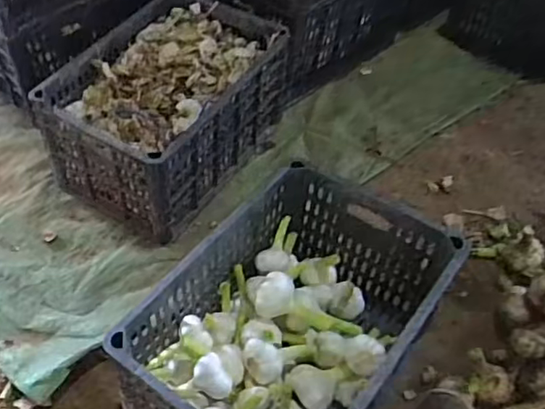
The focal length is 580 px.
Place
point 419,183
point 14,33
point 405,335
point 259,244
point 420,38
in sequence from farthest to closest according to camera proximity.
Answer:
1. point 420,38
2. point 419,183
3. point 14,33
4. point 259,244
5. point 405,335

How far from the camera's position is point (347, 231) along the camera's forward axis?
0.998 m

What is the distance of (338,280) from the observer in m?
1.045

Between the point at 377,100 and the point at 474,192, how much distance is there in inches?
13.45

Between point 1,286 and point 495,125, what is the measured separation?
114.3 centimetres

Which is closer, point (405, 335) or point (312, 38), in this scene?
point (405, 335)

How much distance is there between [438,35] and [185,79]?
2.812 ft

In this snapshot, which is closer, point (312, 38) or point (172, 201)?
point (172, 201)

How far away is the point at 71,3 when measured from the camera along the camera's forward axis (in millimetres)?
1230

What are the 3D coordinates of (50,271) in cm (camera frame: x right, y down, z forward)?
(-41.2, 12.4, 103.2)

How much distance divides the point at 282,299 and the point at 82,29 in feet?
2.657

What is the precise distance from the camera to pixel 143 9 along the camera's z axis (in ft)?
4.104

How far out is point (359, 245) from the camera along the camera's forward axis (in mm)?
1000

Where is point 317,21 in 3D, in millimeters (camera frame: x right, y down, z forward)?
(95, -404, 1347)

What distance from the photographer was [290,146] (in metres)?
1.331

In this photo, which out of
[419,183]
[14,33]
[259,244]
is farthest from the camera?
[419,183]

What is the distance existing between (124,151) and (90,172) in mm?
166

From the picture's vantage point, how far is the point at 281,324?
0.915m

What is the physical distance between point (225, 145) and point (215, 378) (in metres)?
0.561

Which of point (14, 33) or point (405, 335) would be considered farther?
point (14, 33)

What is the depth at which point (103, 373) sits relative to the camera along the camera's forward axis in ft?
3.040

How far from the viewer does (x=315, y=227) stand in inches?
40.58

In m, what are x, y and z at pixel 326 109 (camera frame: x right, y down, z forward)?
(0.124, -0.225, 1.436)
